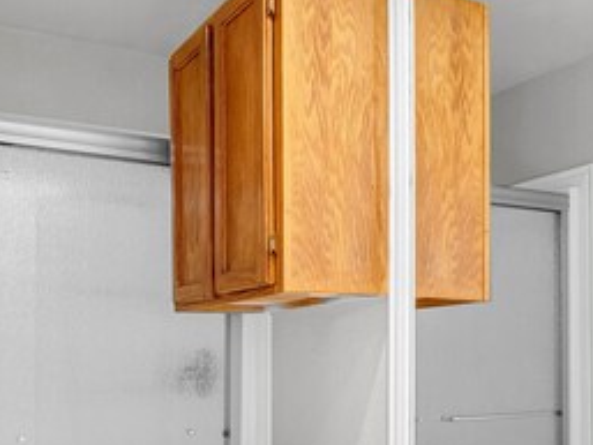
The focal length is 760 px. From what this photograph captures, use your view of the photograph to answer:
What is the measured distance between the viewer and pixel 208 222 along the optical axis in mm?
2001

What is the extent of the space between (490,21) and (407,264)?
1.71ft

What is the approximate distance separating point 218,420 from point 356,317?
794 millimetres

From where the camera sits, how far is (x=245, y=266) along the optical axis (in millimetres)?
1793

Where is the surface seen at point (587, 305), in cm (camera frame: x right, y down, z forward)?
(50, 15, 130)

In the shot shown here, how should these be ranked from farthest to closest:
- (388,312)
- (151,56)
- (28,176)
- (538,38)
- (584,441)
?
(151,56), (28,176), (388,312), (538,38), (584,441)

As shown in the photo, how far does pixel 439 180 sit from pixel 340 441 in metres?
0.78

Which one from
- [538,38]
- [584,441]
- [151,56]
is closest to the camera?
[584,441]

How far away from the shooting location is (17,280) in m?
2.31

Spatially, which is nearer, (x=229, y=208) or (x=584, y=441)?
(x=584, y=441)

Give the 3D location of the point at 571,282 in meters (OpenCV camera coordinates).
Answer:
(0.48, 0.11, 1.33)

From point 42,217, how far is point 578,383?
170 centimetres

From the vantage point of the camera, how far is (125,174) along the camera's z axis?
2.51 metres

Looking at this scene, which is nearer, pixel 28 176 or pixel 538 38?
pixel 538 38

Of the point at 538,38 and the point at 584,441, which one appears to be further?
the point at 538,38

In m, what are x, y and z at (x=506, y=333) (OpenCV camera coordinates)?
(0.42, 0.22, 1.49)

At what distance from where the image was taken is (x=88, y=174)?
2459 millimetres

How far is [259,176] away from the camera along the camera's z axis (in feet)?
5.74

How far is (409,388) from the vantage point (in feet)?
5.56

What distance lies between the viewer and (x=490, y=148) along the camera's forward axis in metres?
1.56

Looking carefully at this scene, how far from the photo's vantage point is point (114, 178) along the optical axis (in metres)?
2.49

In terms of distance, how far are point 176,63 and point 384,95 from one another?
72 centimetres

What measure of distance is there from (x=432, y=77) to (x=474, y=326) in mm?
555
